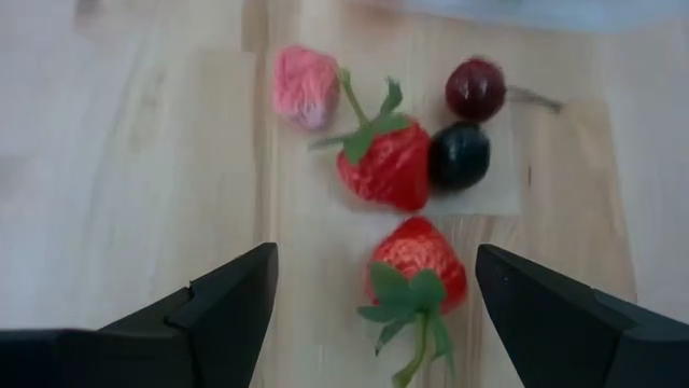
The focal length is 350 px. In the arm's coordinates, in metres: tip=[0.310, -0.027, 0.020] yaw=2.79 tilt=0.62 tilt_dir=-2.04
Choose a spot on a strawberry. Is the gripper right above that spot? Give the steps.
Strawberry: pixel (419, 262)
Going straight down, the gripper lands at: (379, 258)
Gap right in the image ≈ 0.010 m
Gap up in the image ≈ -0.002 m
Image right, in the arm's axes = (cos(yaw), sin(yaw)) = (cos(2.79), sin(2.79)) = (-0.939, 0.344)
Image up, in the arm's axes = (-sin(yaw), cos(yaw)) = (-0.344, -0.939)
Move = gap right × image right + gap up × image up = 0.010 × (-0.939, 0.344) + (-0.002) × (-0.344, -0.939) = (-0.009, 0.005) m
Target = tip + move = (0.310, -0.027) + (-0.009, 0.005) = (0.301, -0.022) m
Length of the move = √((-0.009)² + 0.005²) = 0.010 m
Lined up (within 0.02 m)? 0.010 < 0.02, so yes
